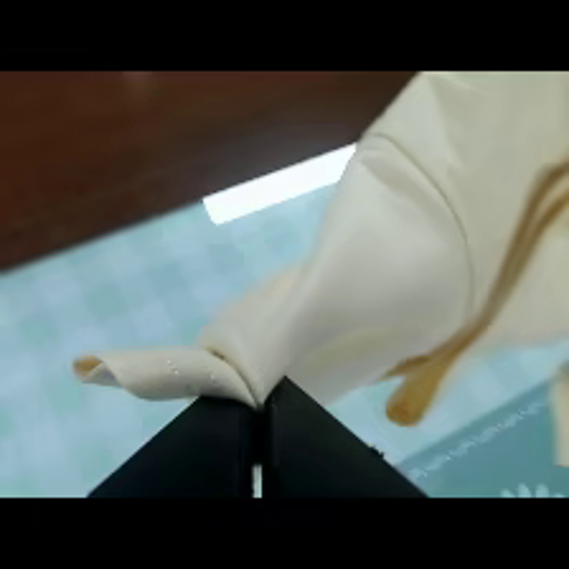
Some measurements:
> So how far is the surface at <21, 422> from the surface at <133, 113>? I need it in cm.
roughly 40.6 cm
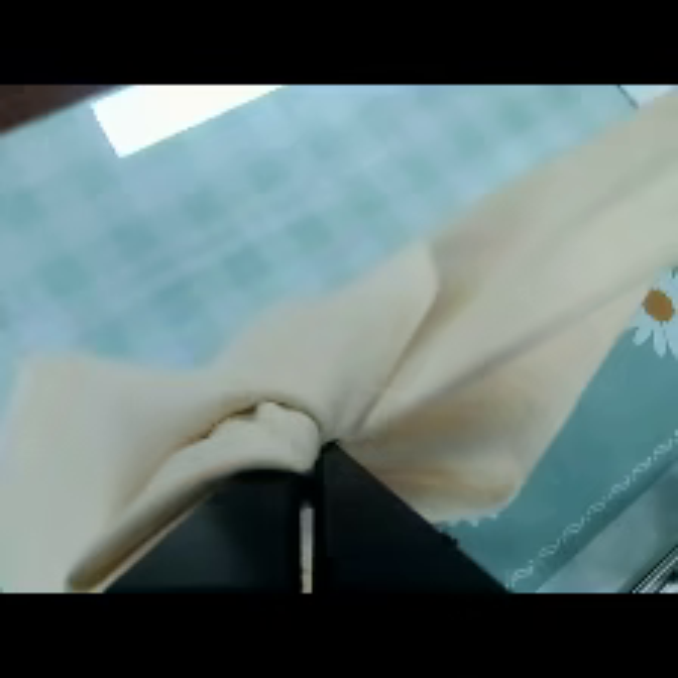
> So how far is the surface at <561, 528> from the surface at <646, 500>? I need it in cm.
roughly 10.0 cm
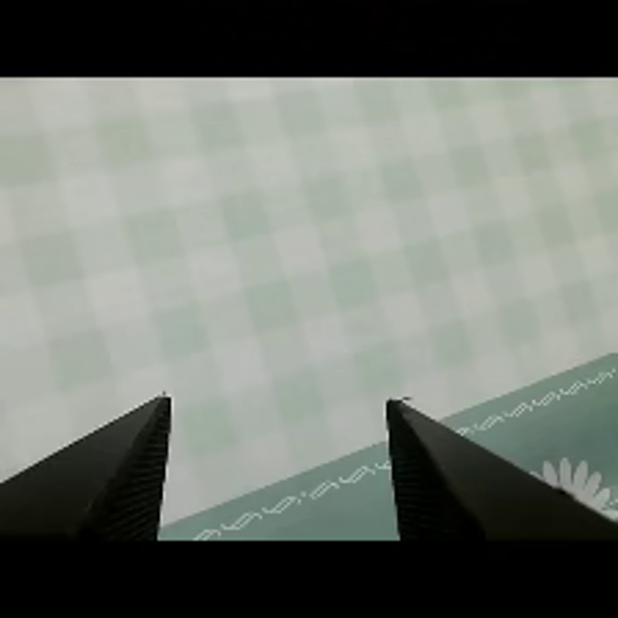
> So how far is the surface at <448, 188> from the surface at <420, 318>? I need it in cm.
roughly 12.8 cm
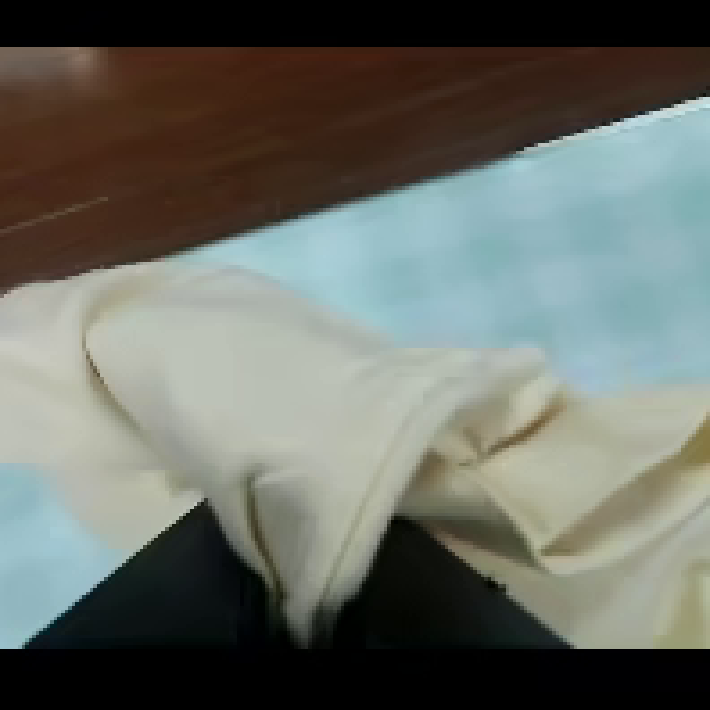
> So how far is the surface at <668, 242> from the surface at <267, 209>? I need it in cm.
roughly 30.8 cm
